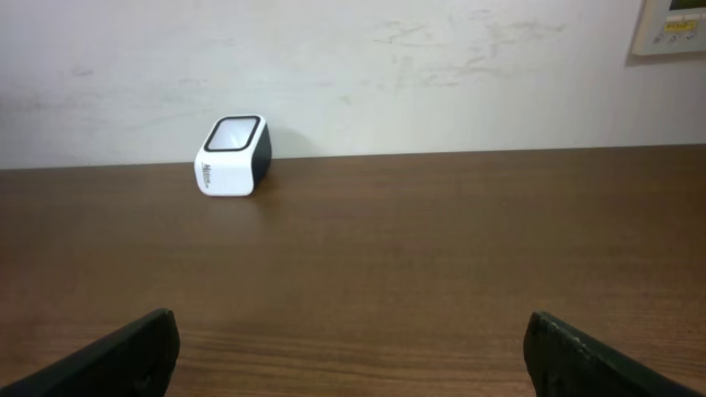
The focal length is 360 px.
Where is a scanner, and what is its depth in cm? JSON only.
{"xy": [233, 154], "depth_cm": 51.7}
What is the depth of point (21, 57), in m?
0.615
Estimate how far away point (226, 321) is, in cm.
32.6
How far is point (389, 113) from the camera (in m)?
0.594
